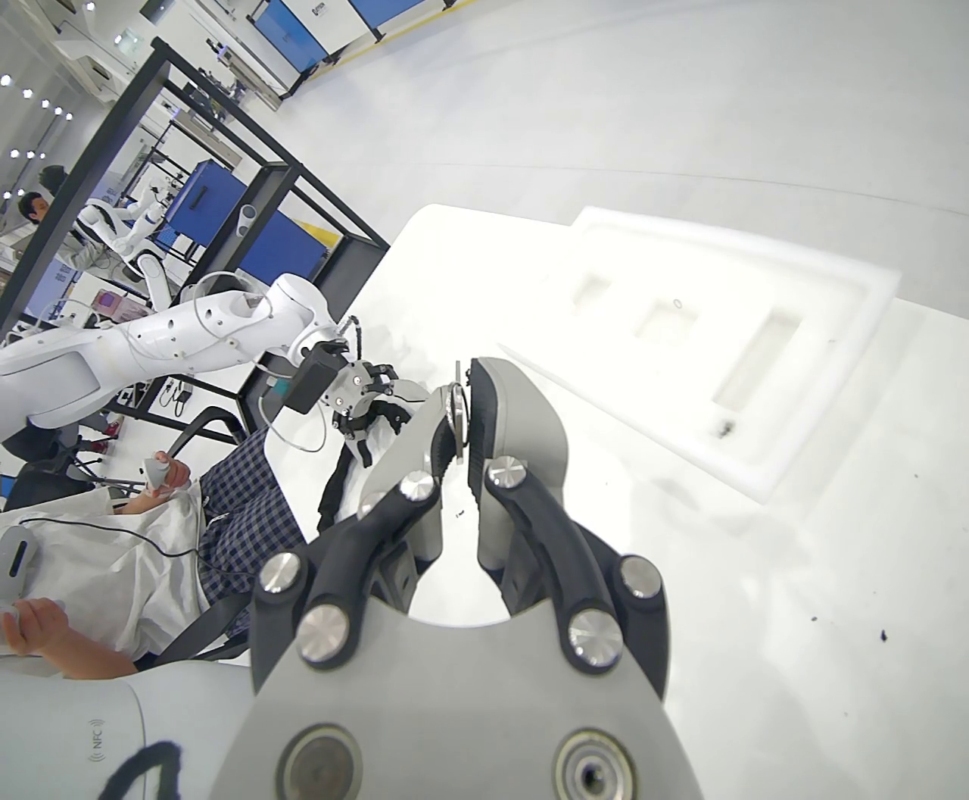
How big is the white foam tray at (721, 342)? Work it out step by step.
True size: about 30.3 cm
Edge pixels: (572, 237), (836, 392)
Apparent size = sqrt((836 - 572)^2 + (392 - 237)^2) = 306 px
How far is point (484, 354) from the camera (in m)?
0.497
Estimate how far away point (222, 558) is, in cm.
69.1
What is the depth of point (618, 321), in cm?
37.3
